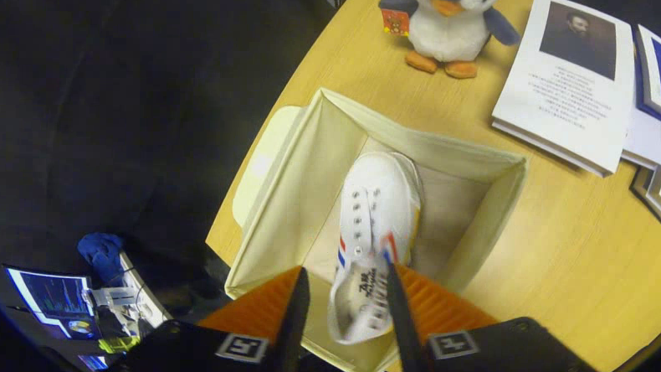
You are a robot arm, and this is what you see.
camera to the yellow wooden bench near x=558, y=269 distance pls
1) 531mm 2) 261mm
2) 261mm
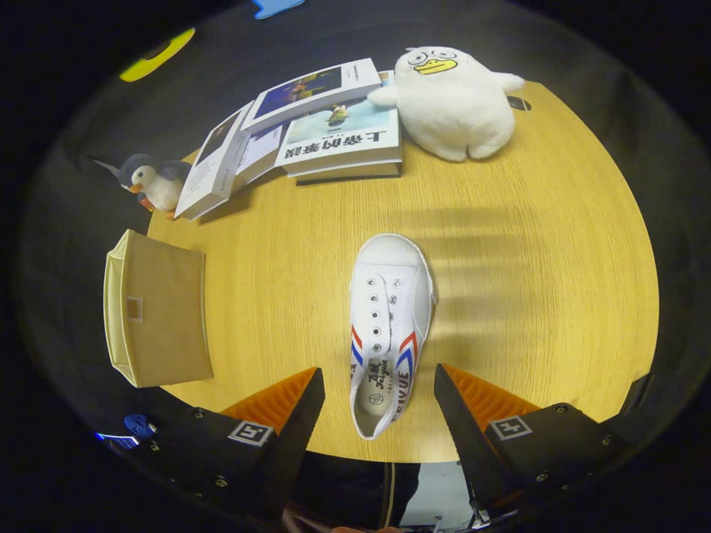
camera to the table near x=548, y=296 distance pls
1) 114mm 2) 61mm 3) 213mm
3) 213mm
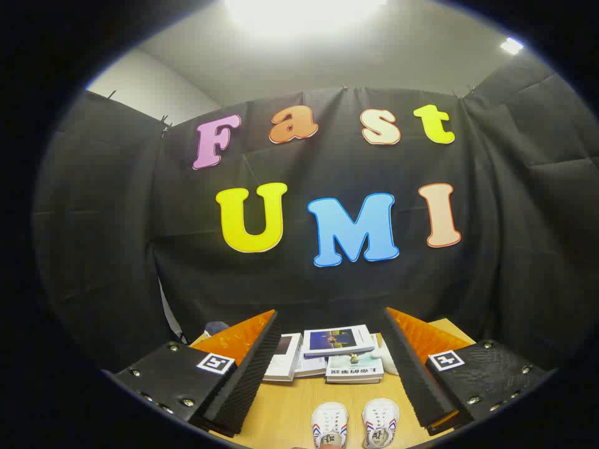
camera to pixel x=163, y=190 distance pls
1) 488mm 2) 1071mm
2) 1071mm
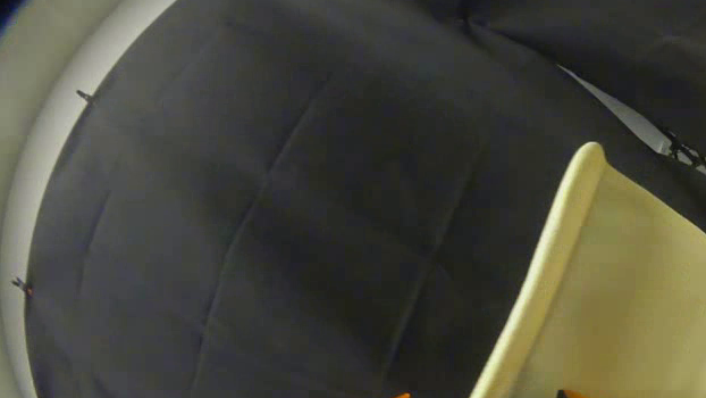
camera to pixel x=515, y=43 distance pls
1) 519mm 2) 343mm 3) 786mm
3) 786mm
